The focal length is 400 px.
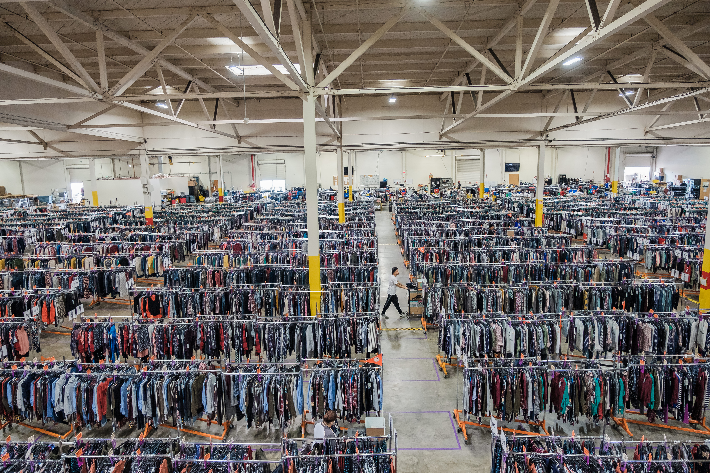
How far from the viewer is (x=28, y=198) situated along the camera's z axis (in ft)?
123

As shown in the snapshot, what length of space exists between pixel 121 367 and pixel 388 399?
470 cm

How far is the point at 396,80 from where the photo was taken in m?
20.2

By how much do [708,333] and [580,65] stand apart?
13.9 meters

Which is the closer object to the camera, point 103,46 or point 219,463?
point 219,463

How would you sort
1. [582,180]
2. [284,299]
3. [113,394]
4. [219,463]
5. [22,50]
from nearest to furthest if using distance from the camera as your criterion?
[219,463] → [113,394] → [284,299] → [22,50] → [582,180]

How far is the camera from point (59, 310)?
9.41 meters

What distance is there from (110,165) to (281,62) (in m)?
49.5

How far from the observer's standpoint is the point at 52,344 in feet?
33.4

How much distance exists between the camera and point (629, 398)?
6.39 meters

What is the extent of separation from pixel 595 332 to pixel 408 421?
4026 millimetres

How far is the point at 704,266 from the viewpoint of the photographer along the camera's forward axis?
33.4 feet

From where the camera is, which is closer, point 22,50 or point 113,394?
point 113,394

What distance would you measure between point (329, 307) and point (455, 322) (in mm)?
3006

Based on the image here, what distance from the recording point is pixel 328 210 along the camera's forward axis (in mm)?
24672

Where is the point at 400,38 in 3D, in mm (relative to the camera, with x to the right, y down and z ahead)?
(1521, -6561, 13258)

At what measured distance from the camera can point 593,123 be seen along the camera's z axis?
82.2ft

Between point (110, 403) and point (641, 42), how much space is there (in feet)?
60.1

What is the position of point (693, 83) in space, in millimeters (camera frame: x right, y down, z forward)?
(8746, -3955, 10359)

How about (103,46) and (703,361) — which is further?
(103,46)

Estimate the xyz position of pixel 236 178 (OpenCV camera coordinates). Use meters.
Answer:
(-13.23, -6.53, 44.91)

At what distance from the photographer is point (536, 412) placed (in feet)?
20.3

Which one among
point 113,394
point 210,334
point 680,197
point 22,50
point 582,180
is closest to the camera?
point 113,394
